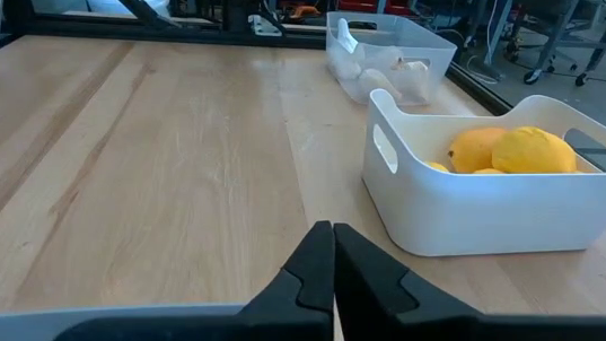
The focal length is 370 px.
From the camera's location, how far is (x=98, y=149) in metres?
0.353

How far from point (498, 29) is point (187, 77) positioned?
3.712m

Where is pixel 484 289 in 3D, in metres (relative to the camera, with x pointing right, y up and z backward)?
(0.127, -0.084, -0.256)

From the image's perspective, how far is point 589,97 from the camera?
3.200 m

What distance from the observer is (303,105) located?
48.6 centimetres

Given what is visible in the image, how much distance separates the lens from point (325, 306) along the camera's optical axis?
0.197 feet

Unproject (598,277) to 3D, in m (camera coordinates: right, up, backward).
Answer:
(0.223, -0.081, -0.276)

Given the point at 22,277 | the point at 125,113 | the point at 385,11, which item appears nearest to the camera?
the point at 22,277

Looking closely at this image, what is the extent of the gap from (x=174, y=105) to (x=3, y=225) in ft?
0.760

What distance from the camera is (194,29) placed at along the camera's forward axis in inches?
26.22

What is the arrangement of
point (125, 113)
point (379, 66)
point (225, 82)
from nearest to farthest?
point (125, 113), point (379, 66), point (225, 82)

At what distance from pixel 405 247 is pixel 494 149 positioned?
0.123 meters

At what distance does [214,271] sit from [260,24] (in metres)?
0.576

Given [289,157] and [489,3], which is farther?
[489,3]

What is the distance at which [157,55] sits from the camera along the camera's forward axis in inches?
23.33

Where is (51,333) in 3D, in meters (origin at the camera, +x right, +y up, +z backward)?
(-0.088, -0.057, -0.125)

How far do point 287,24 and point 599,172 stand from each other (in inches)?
24.97

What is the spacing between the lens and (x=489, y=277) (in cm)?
26.5

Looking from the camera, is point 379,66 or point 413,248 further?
point 379,66

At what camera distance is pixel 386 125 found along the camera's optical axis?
28.3 cm

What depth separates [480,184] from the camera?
0.228m

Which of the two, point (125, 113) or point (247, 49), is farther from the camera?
point (247, 49)

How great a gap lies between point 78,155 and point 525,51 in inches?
187.74
